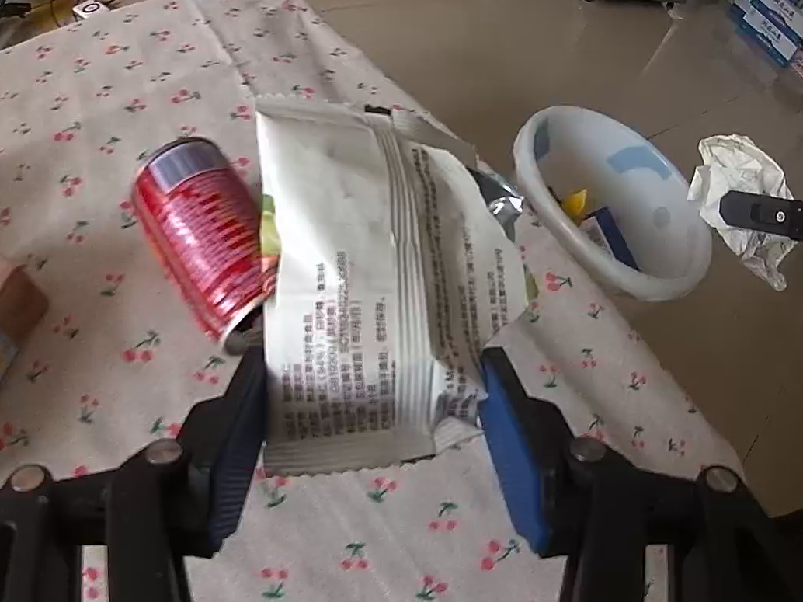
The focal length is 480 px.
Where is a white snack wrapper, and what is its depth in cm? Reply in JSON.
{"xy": [399, 275], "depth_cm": 10.5}
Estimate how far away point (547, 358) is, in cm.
22.3
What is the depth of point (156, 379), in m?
0.18
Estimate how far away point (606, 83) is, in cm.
104.4
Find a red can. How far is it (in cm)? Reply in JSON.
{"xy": [196, 209], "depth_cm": 17.7}
